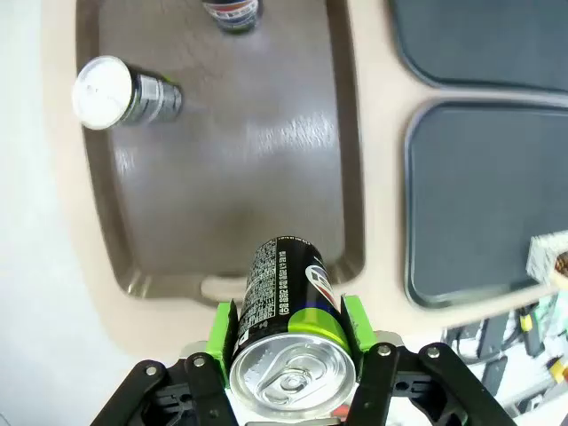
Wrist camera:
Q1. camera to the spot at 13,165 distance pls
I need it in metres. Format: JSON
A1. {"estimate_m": 0.324}

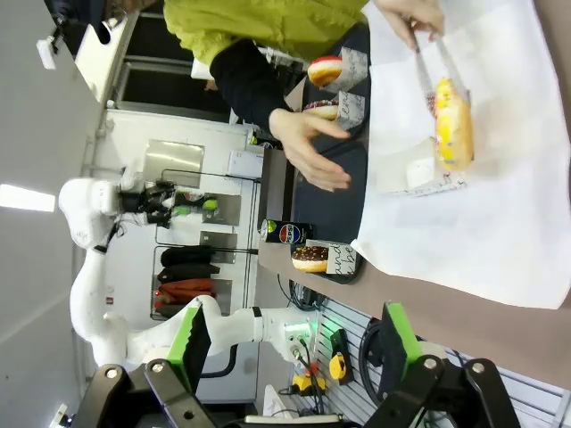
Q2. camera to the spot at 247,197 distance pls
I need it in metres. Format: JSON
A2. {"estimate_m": 3.432}

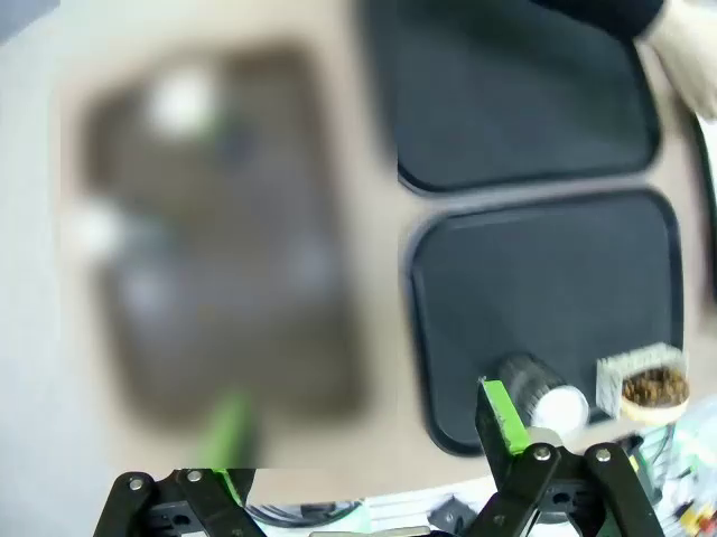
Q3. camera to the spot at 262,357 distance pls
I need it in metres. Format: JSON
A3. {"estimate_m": 0.409}

